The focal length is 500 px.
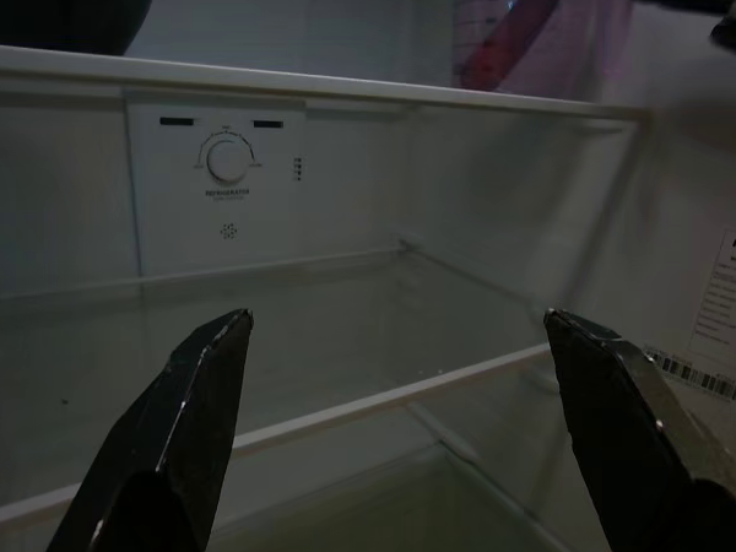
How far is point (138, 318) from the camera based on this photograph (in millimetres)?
479

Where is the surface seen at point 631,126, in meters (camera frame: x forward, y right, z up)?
(0.360, 0.192, 0.109)

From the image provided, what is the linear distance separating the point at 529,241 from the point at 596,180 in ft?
0.27

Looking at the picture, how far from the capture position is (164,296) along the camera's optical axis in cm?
48.6

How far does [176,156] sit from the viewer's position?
1.484ft

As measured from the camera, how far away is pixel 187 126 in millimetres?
448

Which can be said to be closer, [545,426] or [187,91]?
[187,91]

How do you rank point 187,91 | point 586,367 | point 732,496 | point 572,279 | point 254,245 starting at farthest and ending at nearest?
point 254,245
point 572,279
point 187,91
point 586,367
point 732,496

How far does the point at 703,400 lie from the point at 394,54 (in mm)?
433

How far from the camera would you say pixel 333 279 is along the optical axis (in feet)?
1.90

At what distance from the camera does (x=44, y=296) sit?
0.43 m

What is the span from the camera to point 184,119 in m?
0.45

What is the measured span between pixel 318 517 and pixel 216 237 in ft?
1.00

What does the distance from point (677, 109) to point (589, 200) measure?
8.7 cm

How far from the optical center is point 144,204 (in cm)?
45.1

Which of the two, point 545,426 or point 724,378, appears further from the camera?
point 545,426

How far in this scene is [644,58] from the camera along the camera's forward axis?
348 millimetres

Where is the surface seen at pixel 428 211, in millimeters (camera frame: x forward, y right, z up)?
(562, 68, 73)

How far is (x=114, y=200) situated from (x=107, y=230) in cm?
2.7

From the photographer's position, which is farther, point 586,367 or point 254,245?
point 254,245

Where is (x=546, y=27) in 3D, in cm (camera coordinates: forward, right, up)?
(32.1, 11.6, 16.2)

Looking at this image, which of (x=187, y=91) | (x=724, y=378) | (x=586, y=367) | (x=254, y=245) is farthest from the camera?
(x=254, y=245)

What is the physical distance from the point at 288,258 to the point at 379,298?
5.34 inches
